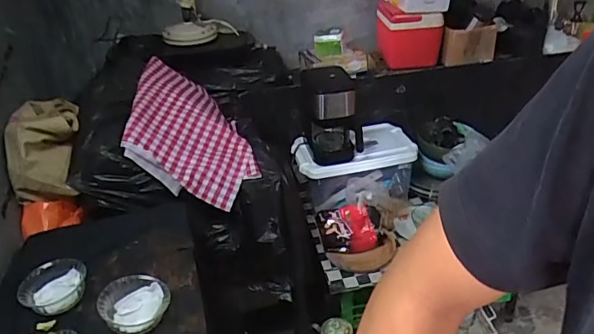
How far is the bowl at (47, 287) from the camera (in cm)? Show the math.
Endpoints: (18, 287), (85, 287)
Physical size ≈ 11.7 cm
Size in the image = 85 - 18 = 67 px
Focal length ≈ 460 px
Depth = focal length · physical size / size in the image = 460 · 11.7 / 67 = 80.3 cm
